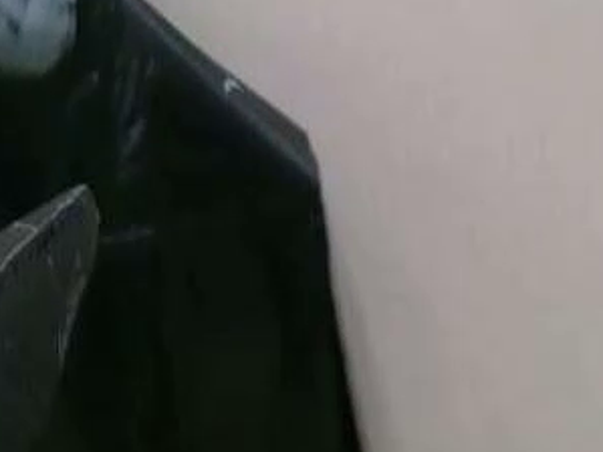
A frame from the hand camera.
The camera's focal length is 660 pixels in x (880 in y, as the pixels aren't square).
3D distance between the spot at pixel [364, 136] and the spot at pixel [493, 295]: 0.109 meters.
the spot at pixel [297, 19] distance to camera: 0.384 meters.
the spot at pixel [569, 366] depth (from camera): 0.414 meters.
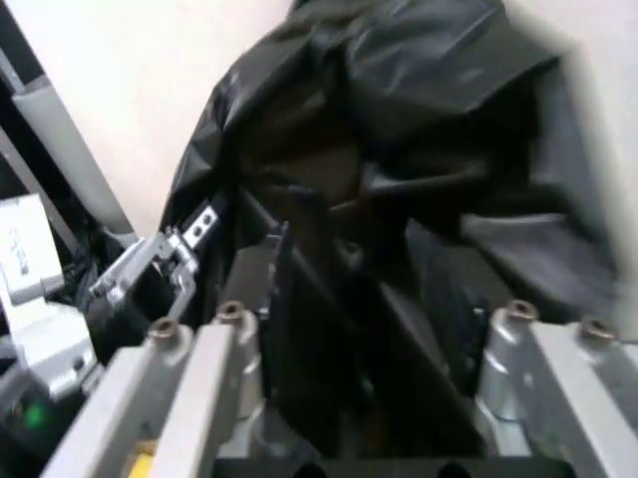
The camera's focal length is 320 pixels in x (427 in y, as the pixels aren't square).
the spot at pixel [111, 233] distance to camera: 1.180 meters.
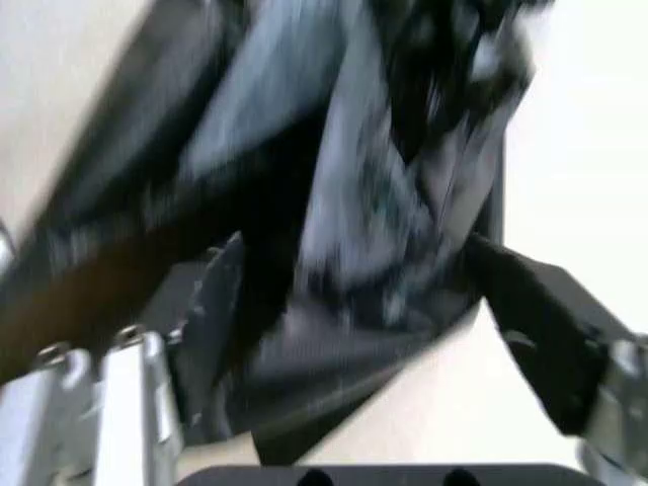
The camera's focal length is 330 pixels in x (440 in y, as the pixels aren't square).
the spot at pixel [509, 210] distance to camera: 0.306 meters.
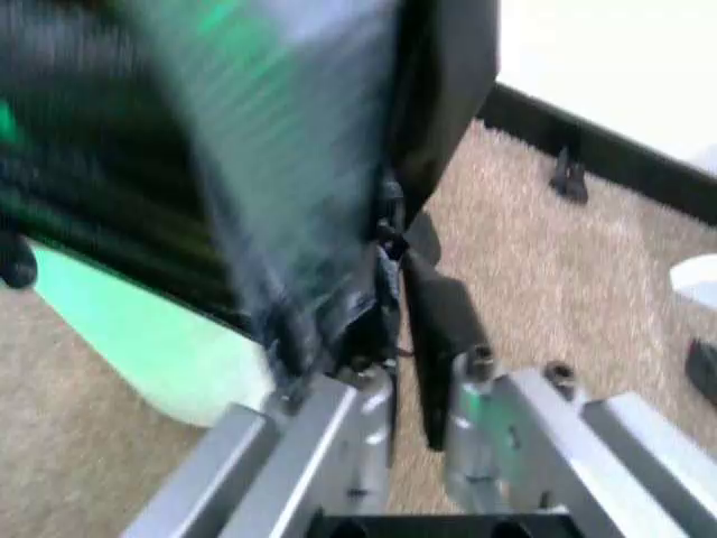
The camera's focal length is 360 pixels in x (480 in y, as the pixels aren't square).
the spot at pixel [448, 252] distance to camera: 0.459 meters.
